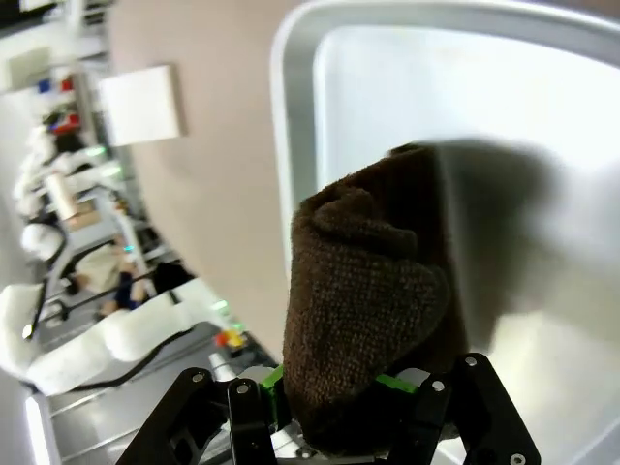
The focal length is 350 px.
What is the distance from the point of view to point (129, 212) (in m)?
2.177

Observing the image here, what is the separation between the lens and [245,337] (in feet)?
3.366

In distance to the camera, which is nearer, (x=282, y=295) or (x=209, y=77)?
(x=209, y=77)

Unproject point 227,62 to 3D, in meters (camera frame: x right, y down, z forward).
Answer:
(-0.082, -0.178, 0.316)

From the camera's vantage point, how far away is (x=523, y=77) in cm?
12.7

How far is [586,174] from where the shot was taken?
121 millimetres

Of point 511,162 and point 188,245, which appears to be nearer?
point 511,162

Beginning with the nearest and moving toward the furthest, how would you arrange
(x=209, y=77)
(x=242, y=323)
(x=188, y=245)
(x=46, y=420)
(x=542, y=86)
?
(x=542, y=86) → (x=209, y=77) → (x=242, y=323) → (x=188, y=245) → (x=46, y=420)

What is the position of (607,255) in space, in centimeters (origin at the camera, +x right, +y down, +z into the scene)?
(13.8, 0.7, 12.3)

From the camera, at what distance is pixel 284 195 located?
0.275m

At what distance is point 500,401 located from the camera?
0.083m

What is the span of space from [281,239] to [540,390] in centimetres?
27.5

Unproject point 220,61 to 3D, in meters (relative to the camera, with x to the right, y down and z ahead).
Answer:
(-0.092, -0.184, 0.325)

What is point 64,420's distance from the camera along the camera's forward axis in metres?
2.747

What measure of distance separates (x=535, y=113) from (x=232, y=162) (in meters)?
0.320

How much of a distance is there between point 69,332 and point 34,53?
4236mm

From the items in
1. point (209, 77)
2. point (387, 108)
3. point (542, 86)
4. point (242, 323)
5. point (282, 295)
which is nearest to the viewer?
point (542, 86)

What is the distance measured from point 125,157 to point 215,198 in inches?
70.79

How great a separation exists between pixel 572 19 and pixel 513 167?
0.079 meters

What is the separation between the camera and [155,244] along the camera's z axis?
2388mm

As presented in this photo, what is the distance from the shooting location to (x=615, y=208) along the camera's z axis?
0.372ft

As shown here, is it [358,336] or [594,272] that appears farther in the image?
[594,272]

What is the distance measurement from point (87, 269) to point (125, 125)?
2.933 meters
